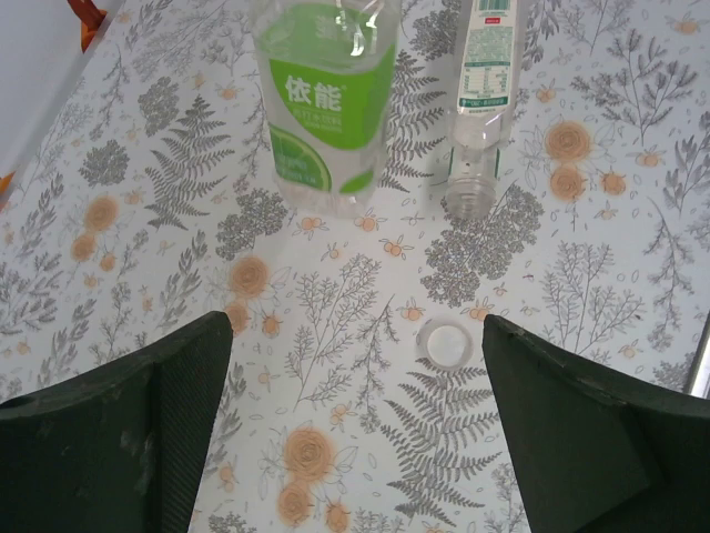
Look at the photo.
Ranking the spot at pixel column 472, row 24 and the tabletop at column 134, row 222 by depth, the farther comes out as the tabletop at column 134, row 222.
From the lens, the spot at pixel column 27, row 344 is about 0.457 meters away.
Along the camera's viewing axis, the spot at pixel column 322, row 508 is 0.367 meters out.
